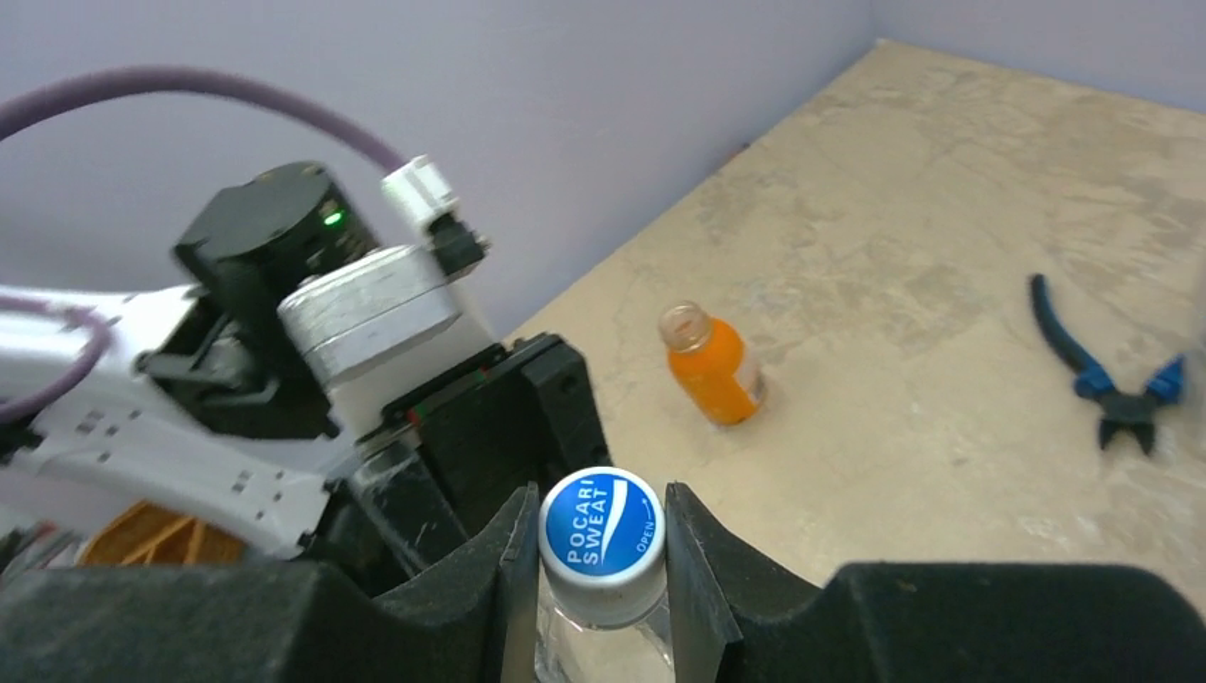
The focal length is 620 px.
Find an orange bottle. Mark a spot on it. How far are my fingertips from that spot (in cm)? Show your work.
Where the fingertips would meet: at (603, 501), depth ≈ 14.6 cm
Orange bottle: at (716, 369), depth ≈ 48.8 cm
Ahead = object depth − fingertip depth = 48.8 − 14.6 = 34.2 cm
Right of the fingertips ≈ 8.3 cm
Down from the fingertips ≈ -2.0 cm
Straight-line distance = √(ahead² + right² + down²) = √(34.2² + 8.3² + (-2.0)²) = 35.2 cm
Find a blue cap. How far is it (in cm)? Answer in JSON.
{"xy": [603, 527], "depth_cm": 12.3}
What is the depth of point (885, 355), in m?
0.500
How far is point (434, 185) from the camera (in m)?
0.183
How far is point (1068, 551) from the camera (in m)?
0.359
